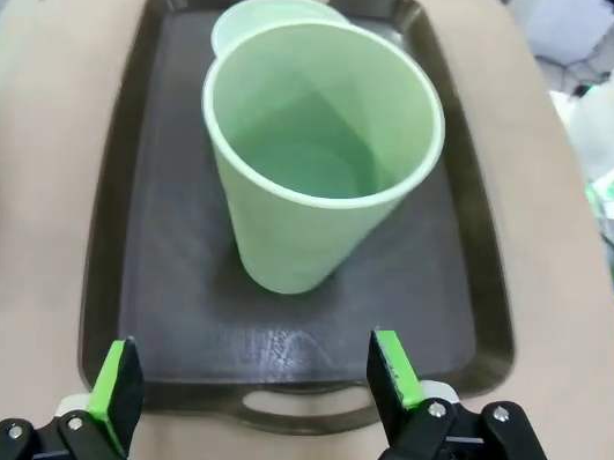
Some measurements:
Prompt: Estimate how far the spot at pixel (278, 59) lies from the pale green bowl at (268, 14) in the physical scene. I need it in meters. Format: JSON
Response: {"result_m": 0.187}

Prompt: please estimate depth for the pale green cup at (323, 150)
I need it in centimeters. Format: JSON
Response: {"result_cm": 23.1}

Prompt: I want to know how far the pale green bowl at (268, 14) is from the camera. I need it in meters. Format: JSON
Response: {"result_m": 0.325}

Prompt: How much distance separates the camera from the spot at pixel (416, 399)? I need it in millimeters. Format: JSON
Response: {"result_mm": 105}

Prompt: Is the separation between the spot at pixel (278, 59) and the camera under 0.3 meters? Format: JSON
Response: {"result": true}

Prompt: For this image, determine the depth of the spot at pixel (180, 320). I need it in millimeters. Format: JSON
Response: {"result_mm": 263}

